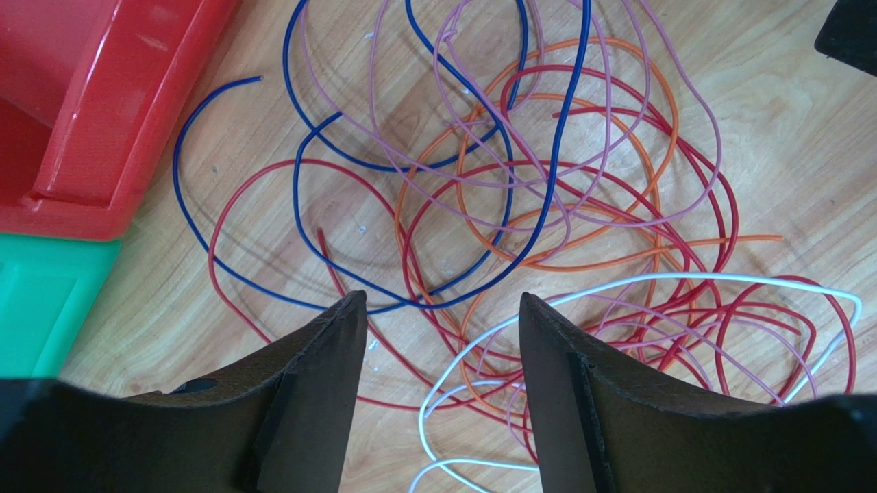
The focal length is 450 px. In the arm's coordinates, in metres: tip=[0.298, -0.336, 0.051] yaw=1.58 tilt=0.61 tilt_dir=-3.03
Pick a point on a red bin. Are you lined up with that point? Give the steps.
Red bin: pixel (92, 103)
Where the gripper would land, going straight down: (450, 268)
Error right in the image ≈ -0.106 m
Error up in the image ≈ 0.065 m
Image right, in the arm's axes = (cos(yaw), sin(yaw)) = (cos(1.58), sin(1.58)) = (-0.009, 1.000)
Image up, in the arm's axes = (-sin(yaw), cos(yaw)) = (-1.000, -0.009)
Move = error right · image right + error up · image up = -0.106 · (-0.009, 1.000) + 0.065 · (-1.000, -0.009) = (-0.064, -0.107) m
New position = tip + move = (0.298, -0.336) + (-0.064, -0.107) = (0.234, -0.443) m
Length of the move = √((-0.064)² + (-0.107)²) = 0.125 m
Lined up (within 0.02 m)? 0.125 ≥ 0.02, so no
